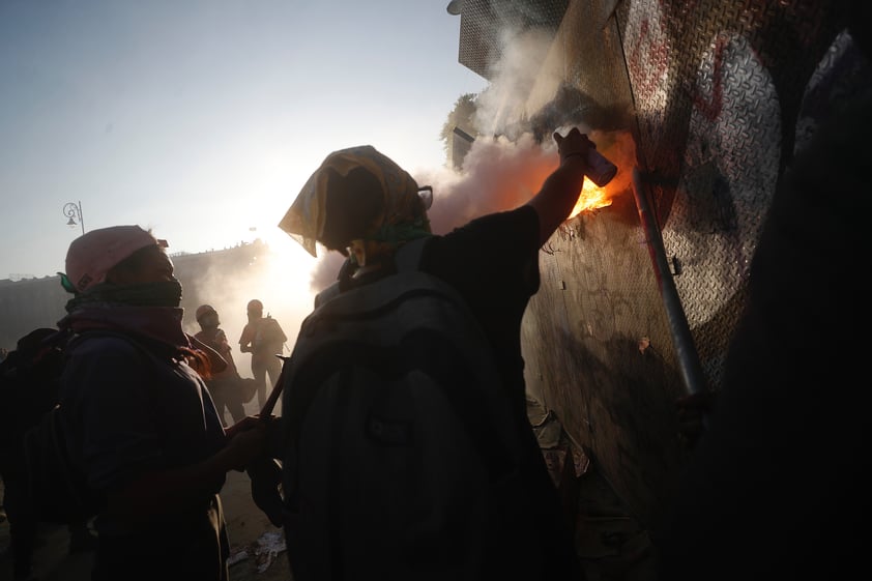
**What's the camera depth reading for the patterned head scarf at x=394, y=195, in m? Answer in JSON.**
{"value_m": 1.154}

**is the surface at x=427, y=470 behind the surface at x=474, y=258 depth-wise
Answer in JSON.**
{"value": false}

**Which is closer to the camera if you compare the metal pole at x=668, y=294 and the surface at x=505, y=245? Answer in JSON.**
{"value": "surface at x=505, y=245"}

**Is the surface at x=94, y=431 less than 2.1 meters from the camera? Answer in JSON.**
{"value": true}

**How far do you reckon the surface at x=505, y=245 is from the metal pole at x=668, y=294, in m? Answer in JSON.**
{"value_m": 0.607}

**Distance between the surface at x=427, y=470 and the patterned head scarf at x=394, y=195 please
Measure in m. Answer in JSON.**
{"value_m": 0.644}

